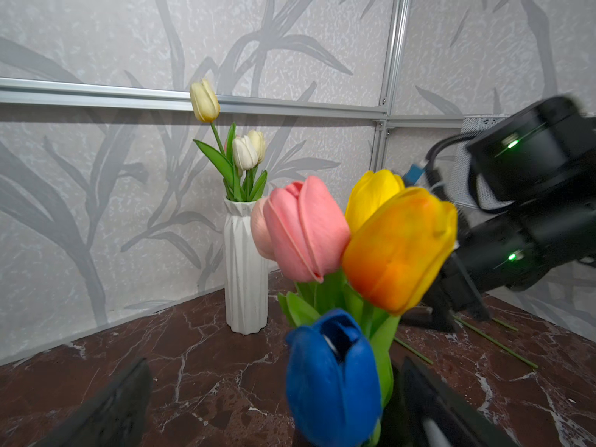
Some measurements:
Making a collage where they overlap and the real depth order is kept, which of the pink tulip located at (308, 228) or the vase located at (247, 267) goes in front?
the pink tulip
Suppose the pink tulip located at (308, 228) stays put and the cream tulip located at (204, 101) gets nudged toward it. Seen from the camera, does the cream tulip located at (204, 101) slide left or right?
right
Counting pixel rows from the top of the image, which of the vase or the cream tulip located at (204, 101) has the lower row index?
the cream tulip
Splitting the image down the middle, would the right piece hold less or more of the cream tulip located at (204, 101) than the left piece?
less
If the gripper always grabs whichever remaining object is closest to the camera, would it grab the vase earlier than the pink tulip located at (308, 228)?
no
